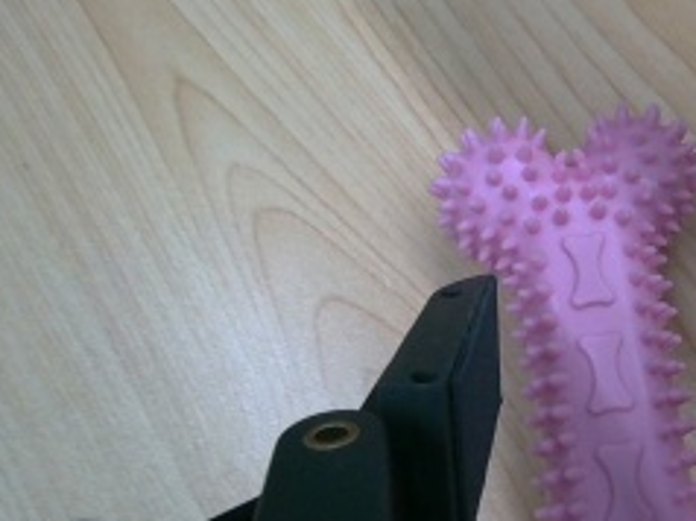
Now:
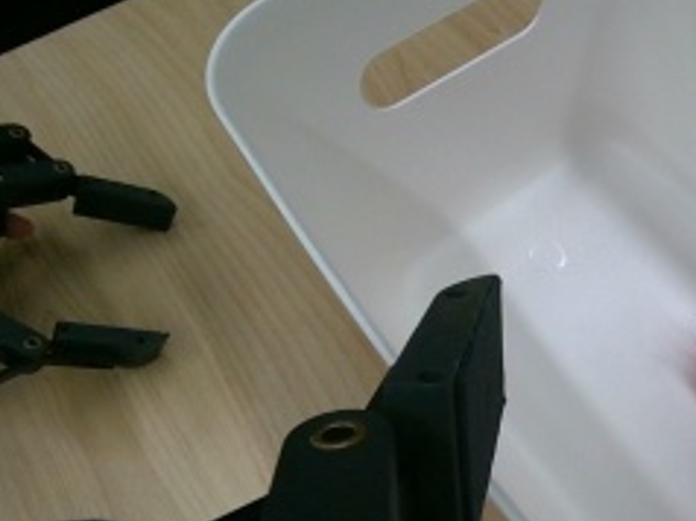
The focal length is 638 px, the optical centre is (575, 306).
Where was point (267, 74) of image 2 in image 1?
out of view
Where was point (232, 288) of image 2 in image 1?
out of view
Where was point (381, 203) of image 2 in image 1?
out of view
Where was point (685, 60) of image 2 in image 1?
out of view
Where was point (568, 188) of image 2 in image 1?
out of view
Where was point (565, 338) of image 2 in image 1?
out of view
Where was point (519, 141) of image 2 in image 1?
out of view
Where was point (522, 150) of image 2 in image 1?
out of view
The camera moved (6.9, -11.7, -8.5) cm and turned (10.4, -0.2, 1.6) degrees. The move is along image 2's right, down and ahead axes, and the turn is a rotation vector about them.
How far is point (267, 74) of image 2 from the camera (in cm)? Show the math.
In image 1: out of view, so can't triangulate
Depth: about 19.5 cm
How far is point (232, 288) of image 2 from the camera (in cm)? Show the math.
In image 1: out of view, so can't triangulate
Depth: about 31.0 cm
